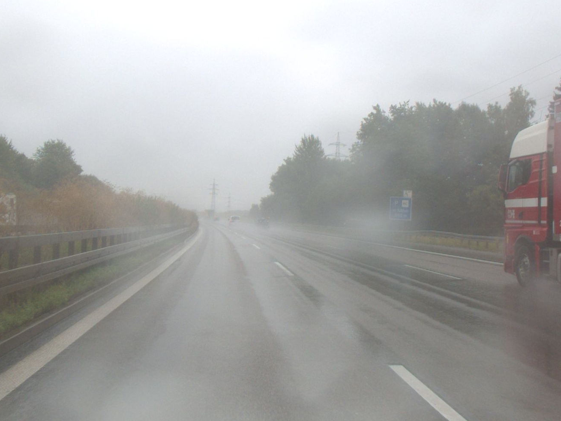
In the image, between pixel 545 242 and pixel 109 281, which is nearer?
pixel 109 281

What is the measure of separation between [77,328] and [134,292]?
15.1ft

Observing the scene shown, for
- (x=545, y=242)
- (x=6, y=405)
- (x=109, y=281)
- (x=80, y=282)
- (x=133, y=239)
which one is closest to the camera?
(x=6, y=405)

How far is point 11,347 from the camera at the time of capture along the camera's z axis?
7627 millimetres

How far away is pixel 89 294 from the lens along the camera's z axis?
1274cm

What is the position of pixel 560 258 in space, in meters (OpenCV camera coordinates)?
(6.00, 0.99, 15.14)

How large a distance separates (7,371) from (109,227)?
15149 mm

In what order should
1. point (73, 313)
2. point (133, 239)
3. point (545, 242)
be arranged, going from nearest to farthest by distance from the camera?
point (73, 313) < point (545, 242) < point (133, 239)

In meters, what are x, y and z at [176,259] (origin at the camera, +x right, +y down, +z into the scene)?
(-3.82, 1.71, 25.19)

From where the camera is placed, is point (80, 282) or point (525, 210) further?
point (525, 210)

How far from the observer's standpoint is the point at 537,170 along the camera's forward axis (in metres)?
16.7

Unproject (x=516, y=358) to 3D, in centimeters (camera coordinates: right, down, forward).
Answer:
(265, 159, 790)

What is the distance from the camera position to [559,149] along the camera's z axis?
1540 cm

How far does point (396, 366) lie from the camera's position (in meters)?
7.17

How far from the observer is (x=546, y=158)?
16.0 meters

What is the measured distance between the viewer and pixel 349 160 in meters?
64.4

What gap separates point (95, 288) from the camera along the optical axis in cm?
1333

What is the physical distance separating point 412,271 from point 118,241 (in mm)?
46109

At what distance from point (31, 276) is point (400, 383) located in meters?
5.99

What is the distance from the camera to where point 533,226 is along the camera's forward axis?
16538mm

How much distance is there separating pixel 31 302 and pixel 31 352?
1718mm

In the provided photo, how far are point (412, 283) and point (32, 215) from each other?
51968 mm

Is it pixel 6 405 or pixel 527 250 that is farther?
pixel 527 250
